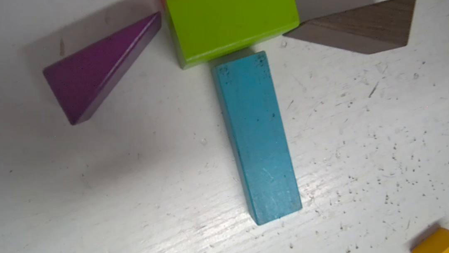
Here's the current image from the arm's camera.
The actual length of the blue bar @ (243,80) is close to 9cm.
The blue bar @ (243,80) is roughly 3cm across.
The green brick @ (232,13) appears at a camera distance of 13cm.
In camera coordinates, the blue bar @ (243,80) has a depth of 15cm.
